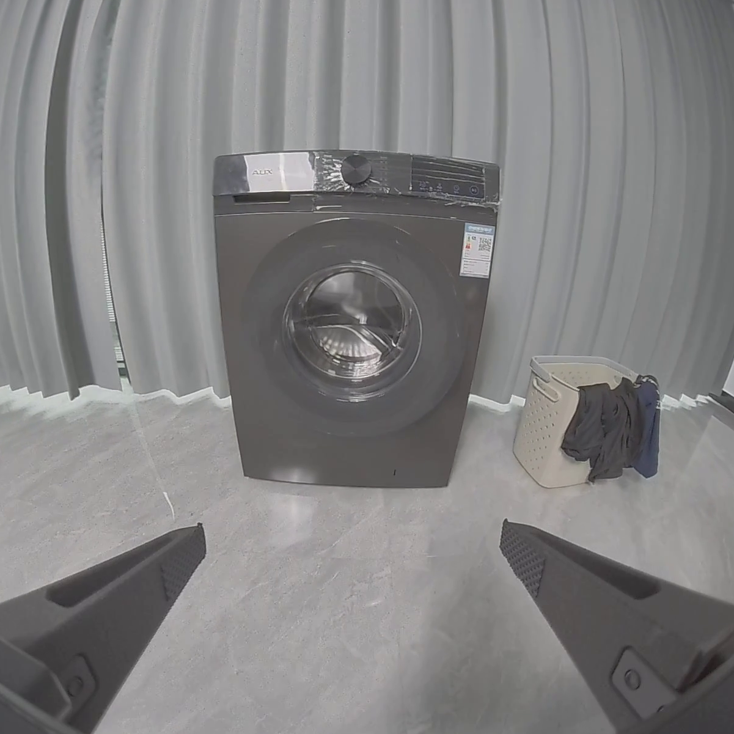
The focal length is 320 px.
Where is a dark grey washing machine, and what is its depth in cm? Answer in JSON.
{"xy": [352, 261], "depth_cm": 60.5}
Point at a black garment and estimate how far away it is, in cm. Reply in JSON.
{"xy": [605, 434], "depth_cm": 69.2}
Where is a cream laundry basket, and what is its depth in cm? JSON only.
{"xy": [532, 447], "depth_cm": 89.3}
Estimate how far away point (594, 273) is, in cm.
108.9
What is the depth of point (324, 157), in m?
0.542
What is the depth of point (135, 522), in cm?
69.3
